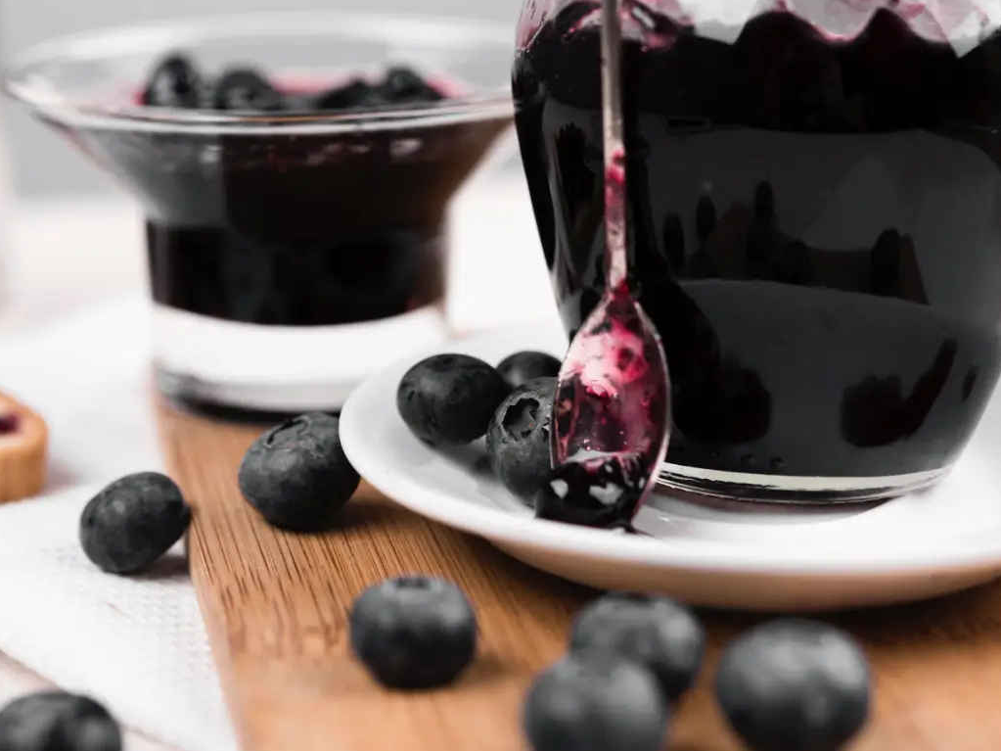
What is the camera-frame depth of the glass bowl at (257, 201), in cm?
45.9
